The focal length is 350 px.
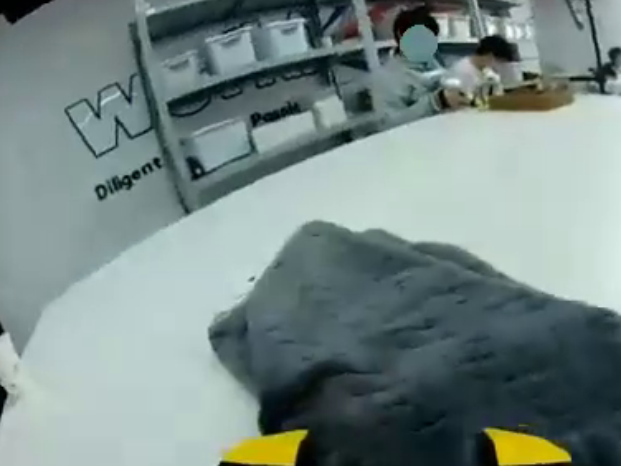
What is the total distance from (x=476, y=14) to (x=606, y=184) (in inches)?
135.20

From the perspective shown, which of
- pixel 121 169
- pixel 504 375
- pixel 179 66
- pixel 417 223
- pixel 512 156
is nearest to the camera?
pixel 504 375

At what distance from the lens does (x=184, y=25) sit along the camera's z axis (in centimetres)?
204.2

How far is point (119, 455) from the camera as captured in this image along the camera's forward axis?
0.215 m

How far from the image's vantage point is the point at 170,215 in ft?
8.055

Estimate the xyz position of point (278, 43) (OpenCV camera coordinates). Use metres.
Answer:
(-0.265, -1.198, 1.998)

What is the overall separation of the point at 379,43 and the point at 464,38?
109.3 cm

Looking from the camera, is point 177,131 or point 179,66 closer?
point 179,66

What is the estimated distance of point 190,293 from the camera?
449 millimetres

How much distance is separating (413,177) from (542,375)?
1.612 feet

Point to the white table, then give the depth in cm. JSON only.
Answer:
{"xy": [156, 364], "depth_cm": 31.9}

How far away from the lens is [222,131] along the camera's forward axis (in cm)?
219.1

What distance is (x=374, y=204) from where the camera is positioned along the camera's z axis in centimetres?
52.0

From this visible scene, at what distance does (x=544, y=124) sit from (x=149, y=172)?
238.4cm

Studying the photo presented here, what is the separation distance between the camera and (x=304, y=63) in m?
2.736

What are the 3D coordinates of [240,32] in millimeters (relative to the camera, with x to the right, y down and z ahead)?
(-484, -1200, 1836)

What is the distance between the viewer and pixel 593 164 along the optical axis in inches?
17.06

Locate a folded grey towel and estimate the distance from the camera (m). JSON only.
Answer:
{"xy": [453, 372], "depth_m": 0.153}

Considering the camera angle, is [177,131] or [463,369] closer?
[463,369]
